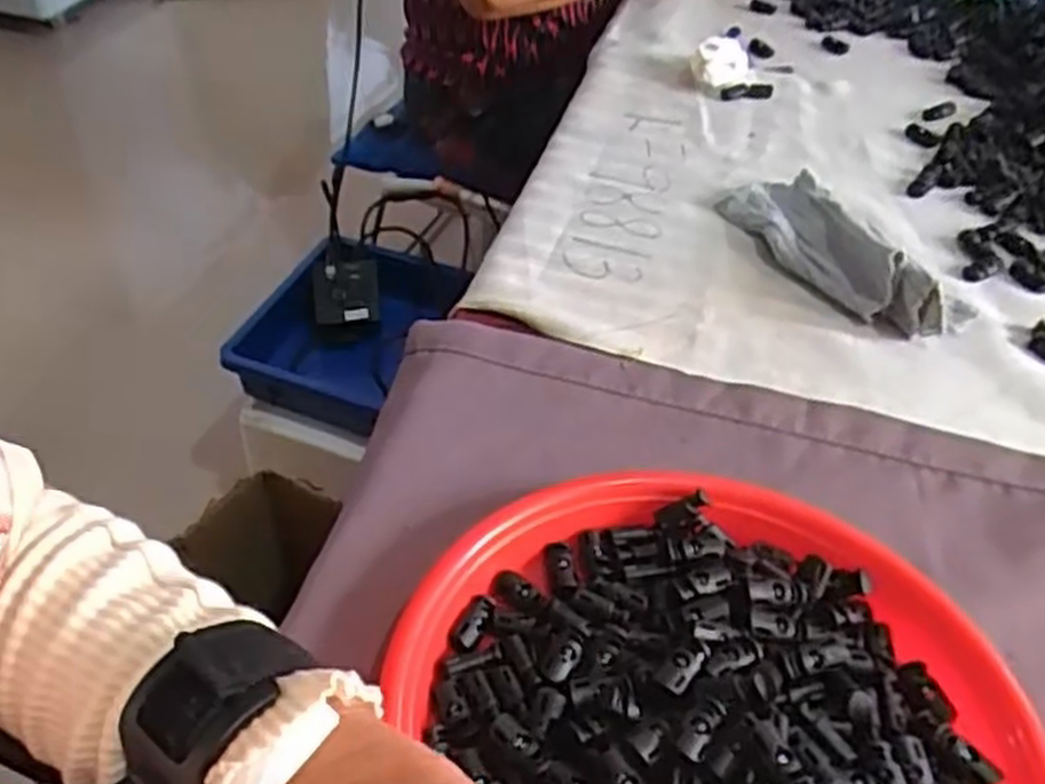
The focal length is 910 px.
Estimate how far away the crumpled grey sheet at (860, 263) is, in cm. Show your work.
Edges: (740, 186), (958, 327)
Physical size ≈ 17.4 cm
Apparent size = √((958 − 740)² + (327 − 186)²) = 260 px
Depth = focal length × physical size / apparent size = 910 × 17.4 / 260 = 60.9 cm
